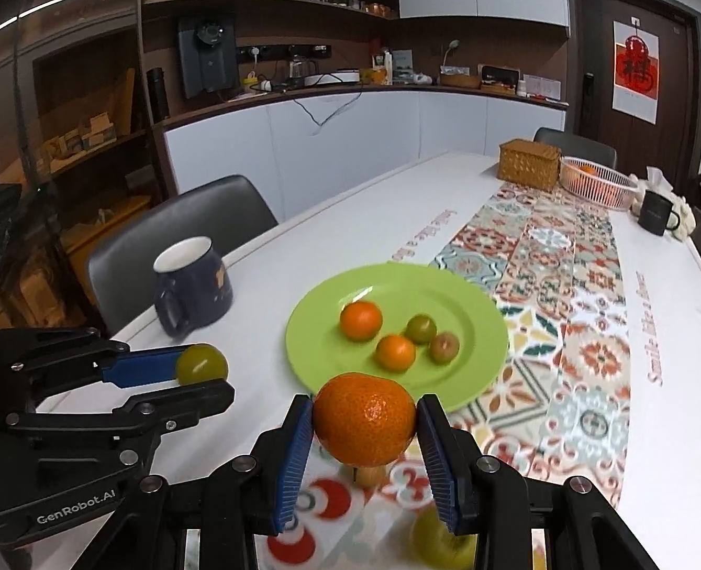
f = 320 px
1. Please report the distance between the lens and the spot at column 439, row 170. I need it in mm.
842 mm.
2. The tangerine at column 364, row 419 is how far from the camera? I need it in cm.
10.0 cm.
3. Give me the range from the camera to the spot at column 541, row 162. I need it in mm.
676 mm.
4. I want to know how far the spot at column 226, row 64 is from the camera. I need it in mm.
1094 mm.
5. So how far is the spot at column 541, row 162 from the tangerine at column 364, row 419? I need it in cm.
83.0 cm.
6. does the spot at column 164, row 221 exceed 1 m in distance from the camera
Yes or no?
No.
